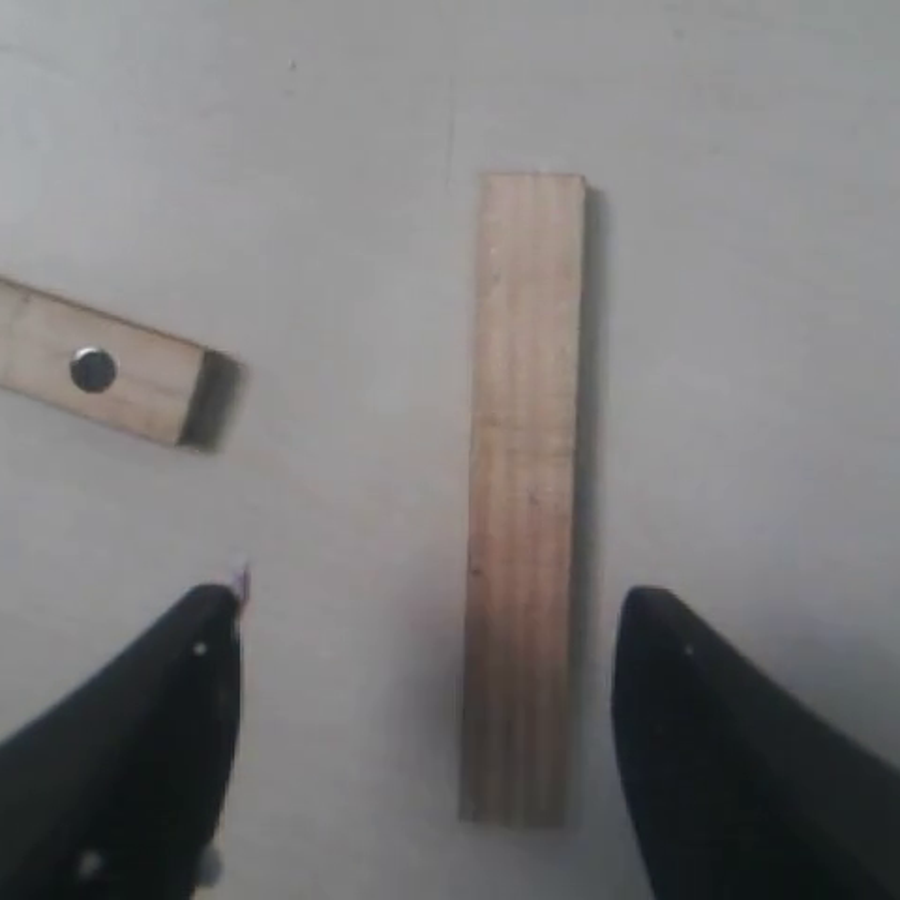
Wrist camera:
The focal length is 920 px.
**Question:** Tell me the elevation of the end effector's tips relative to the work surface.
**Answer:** 0.040 meters

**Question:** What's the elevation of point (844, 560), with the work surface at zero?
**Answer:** 0.000 meters

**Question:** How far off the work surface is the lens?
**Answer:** 0.160 meters

